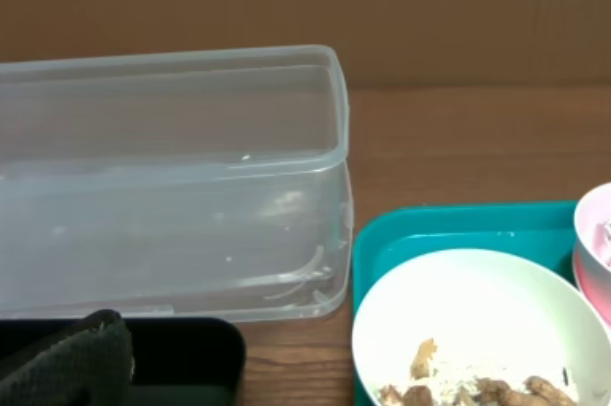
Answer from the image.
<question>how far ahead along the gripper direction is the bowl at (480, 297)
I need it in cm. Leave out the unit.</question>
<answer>15.4</answer>
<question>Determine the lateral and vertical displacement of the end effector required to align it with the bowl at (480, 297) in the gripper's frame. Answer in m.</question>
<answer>right by 0.058, down by 0.126</answer>
